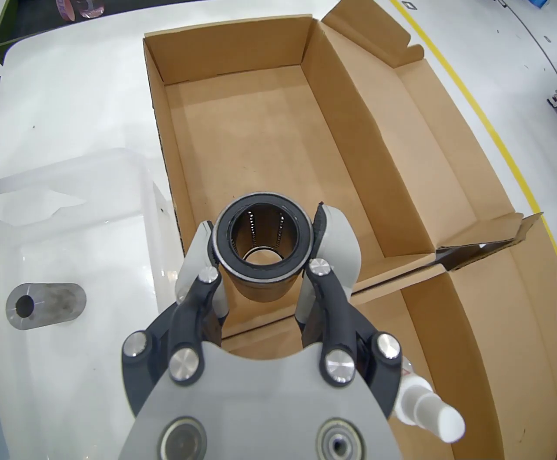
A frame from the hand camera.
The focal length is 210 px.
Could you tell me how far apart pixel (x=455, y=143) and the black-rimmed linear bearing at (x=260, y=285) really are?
16.2 inches.
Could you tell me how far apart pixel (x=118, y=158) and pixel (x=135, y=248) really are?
4.5 inches.
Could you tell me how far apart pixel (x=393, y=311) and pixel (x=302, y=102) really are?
11.6 inches.
